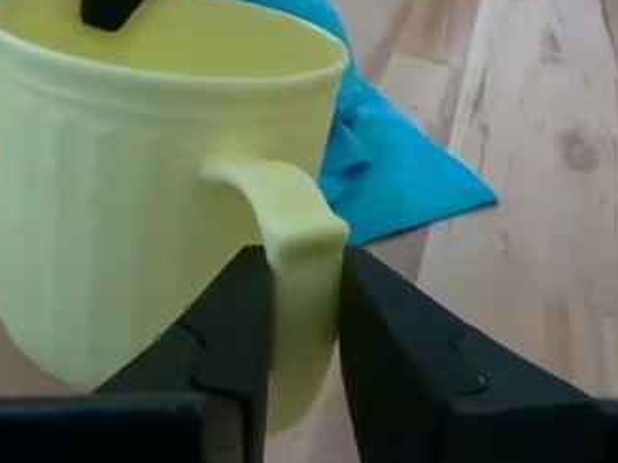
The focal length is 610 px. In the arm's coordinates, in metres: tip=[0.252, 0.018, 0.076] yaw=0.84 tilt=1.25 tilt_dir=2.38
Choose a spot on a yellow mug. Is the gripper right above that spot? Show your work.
Yellow mug: pixel (157, 121)
Spot straight below the gripper: (312, 278)
Gap right in the image ~ -0.029 m
Gap up in the image ~ 0.009 m
Image right, in the arm's axes = (cos(yaw), sin(yaw)) = (cos(0.84), sin(0.84)) = (0.667, 0.745)
Image up, in the arm's axes = (-sin(yaw), cos(yaw)) = (-0.745, 0.667)
Move = gap right * image right + gap up * image up = -0.029 * (0.667, 0.745) + 0.009 * (-0.745, 0.667) = (-0.026, -0.016) m
Target = tip + move = (0.252, 0.018) + (-0.026, -0.016) = (0.226, 0.002) m
Distance to move = sqrt((-0.026)**2 + (-0.016)**2) = 0.031 m
Lined up (within 0.02 m)? 0.031 >= 0.02, so no
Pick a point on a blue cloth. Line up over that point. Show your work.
Blue cloth: pixel (395, 186)
Spot straight below the gripper: (312, 278)
Gap right in the image ~ 0.060 m
Gap up in the image ~ 0.136 m
Image right, in the arm's axes = (cos(yaw), sin(yaw)) = (cos(0.84), sin(0.84)) = (0.667, 0.745)
Image up, in the arm's axes = (-sin(yaw), cos(yaw)) = (-0.745, 0.667)
Move = gap right * image right + gap up * image up = 0.060 * (0.667, 0.745) + 0.136 * (-0.745, 0.667) = (-0.061, 0.135) m
Target = tip + move = (0.252, 0.018) + (-0.061, 0.135) = (0.191, 0.153) m
Distance to move = sqrt((-0.061)**2 + 0.135**2) = 0.148 m
Lined up before moving (within 0.02 m)? 0.148 >= 0.02, so no
